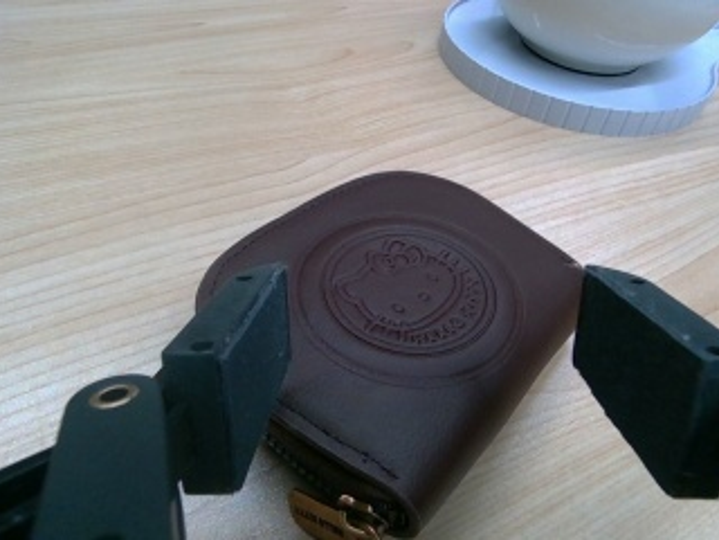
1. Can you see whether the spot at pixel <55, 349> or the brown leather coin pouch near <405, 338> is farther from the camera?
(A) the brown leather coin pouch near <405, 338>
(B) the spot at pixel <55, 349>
B
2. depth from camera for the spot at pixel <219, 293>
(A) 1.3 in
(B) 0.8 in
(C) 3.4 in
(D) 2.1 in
C
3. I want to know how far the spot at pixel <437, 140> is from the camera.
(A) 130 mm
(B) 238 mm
B
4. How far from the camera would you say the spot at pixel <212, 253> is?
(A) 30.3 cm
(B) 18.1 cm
B
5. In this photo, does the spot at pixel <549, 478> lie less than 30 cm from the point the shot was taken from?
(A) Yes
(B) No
A
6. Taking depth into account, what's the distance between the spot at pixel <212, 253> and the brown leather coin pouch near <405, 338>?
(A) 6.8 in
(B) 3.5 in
B
